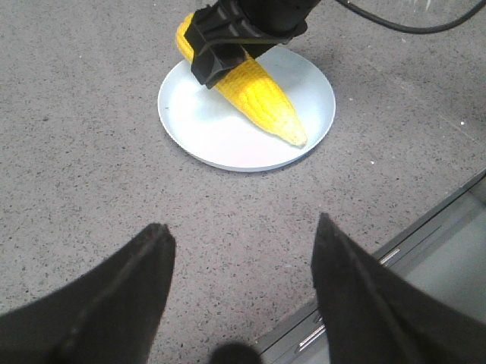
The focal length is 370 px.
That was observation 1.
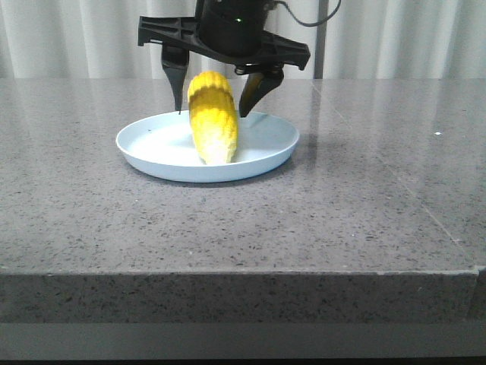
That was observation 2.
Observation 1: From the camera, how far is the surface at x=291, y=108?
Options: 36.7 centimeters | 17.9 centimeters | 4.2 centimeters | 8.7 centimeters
36.7 centimeters
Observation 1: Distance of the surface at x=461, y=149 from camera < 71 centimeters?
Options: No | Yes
Yes
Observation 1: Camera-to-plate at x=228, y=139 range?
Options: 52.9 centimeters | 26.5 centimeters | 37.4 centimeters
37.4 centimeters
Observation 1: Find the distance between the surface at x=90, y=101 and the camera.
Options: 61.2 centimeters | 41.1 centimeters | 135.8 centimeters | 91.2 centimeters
41.1 centimeters
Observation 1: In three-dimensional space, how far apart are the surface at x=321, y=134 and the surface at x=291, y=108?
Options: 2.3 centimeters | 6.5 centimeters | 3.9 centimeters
3.9 centimeters
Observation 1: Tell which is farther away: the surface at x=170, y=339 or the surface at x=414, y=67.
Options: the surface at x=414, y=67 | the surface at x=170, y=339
the surface at x=414, y=67
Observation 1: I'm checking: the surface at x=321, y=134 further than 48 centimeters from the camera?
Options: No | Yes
No
